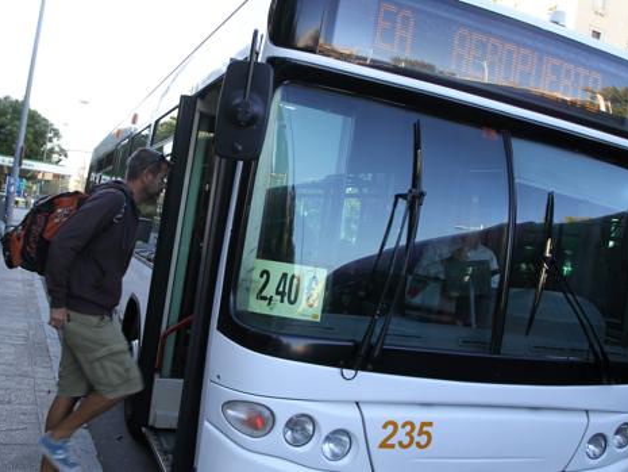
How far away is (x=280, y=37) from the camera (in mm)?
2756

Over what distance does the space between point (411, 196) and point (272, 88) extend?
751 millimetres

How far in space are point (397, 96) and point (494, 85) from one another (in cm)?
50

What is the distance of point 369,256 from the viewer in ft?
9.28

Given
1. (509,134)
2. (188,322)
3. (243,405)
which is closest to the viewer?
(243,405)

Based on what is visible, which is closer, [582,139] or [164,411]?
[582,139]

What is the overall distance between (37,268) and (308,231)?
5.11 ft

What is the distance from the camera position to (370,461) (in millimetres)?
2696

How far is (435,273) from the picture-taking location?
9.71 feet

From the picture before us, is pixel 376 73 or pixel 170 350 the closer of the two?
pixel 376 73

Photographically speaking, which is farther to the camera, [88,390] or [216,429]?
[88,390]

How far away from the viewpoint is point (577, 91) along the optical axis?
3300mm

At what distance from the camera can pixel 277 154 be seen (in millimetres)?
2765

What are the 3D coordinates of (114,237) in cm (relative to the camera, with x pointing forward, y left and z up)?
(338, 104, -1)

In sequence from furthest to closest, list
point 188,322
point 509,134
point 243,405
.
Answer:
point 188,322, point 509,134, point 243,405

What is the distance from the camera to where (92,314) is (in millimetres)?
3386

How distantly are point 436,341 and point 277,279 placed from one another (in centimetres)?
76

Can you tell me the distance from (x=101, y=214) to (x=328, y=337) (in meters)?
1.37

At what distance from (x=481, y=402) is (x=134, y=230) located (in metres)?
1.94

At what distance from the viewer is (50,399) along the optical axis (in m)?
5.18

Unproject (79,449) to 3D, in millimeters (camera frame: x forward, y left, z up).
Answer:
(4317, 1557, -1414)

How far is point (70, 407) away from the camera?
3.58 m

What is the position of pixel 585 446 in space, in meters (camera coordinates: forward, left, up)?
(3.22, -1.29, -1.00)
